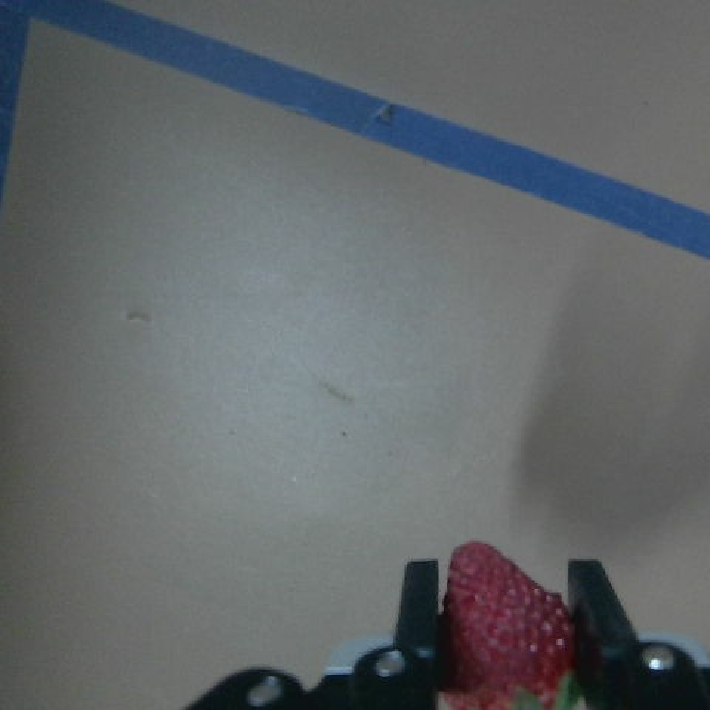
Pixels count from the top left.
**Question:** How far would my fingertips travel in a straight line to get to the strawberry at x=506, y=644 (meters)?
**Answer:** 0.028 m

